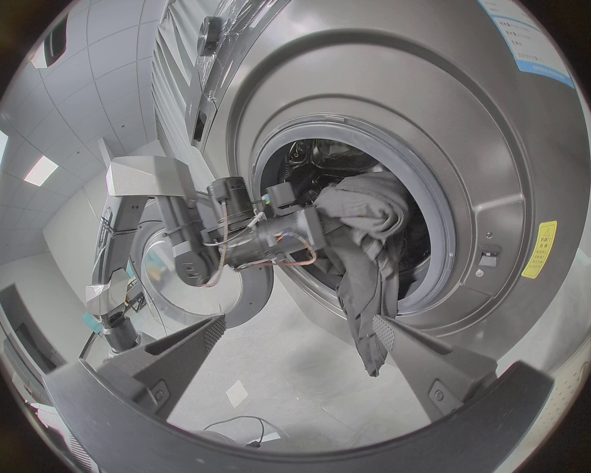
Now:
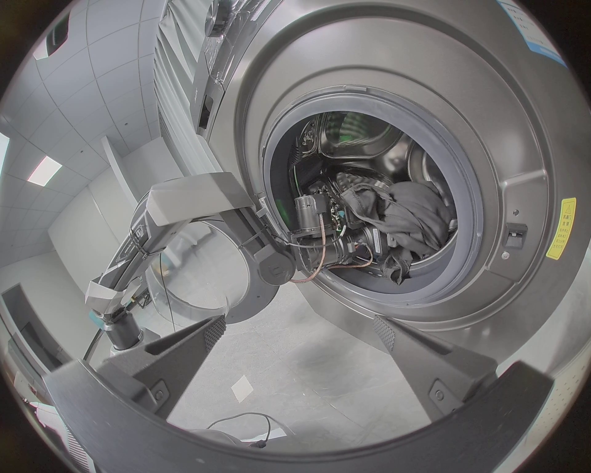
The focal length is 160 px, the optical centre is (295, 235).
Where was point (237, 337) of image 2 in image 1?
[230, 342]
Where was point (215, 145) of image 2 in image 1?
[210, 157]
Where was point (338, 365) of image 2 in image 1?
[329, 369]
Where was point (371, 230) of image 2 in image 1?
moved
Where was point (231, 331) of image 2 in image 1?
[226, 335]
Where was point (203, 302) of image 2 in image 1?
[196, 308]
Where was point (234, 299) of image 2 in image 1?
[227, 305]
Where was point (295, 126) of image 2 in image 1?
[281, 148]
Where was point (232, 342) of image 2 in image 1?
[225, 347]
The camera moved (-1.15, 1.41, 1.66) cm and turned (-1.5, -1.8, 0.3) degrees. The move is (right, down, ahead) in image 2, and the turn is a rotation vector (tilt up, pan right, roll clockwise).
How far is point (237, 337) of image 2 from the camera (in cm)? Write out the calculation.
In image 1: (230, 342)
Lens distortion: too large to triangulate
Estimated depth ≈ 70.9 cm
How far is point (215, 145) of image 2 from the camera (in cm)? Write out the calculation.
In image 1: (210, 157)
Lens distortion: too large to triangulate
Estimated depth ≈ 30.8 cm
